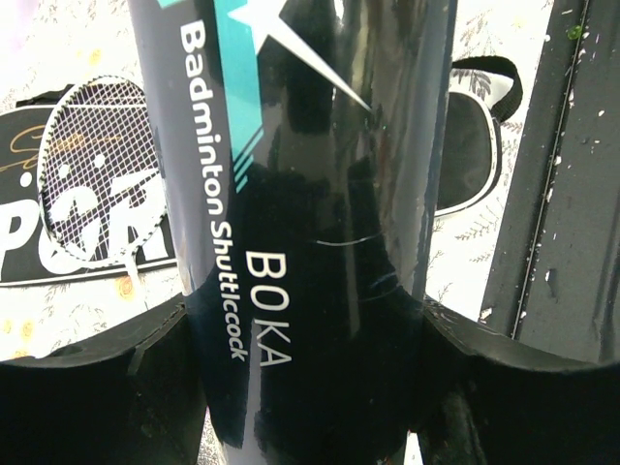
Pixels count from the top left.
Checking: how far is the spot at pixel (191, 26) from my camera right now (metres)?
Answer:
0.061 m.
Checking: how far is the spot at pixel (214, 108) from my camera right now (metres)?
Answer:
0.065 m.
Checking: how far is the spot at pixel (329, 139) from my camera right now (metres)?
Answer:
0.064 m.
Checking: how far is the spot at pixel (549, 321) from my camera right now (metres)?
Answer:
0.253 m.
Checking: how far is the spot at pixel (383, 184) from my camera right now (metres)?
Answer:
0.070 m.
